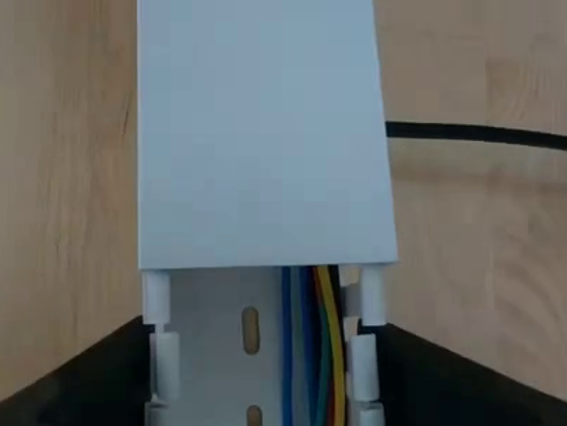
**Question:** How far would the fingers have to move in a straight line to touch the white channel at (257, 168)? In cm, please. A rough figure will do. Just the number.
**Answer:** 4

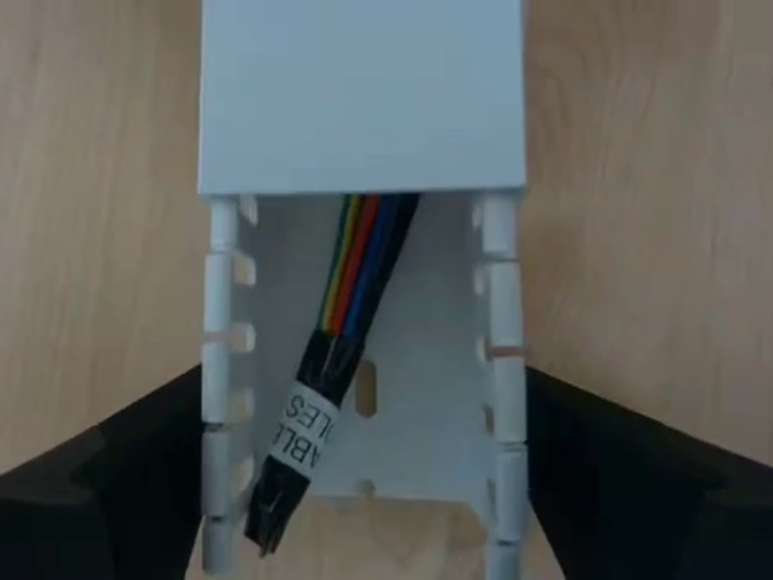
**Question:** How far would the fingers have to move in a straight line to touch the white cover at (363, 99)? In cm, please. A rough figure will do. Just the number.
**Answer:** 6

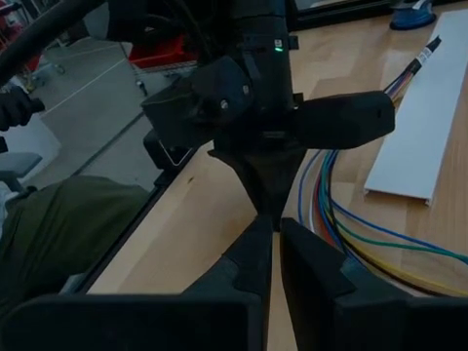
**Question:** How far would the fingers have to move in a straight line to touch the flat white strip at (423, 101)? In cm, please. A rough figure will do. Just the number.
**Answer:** 30

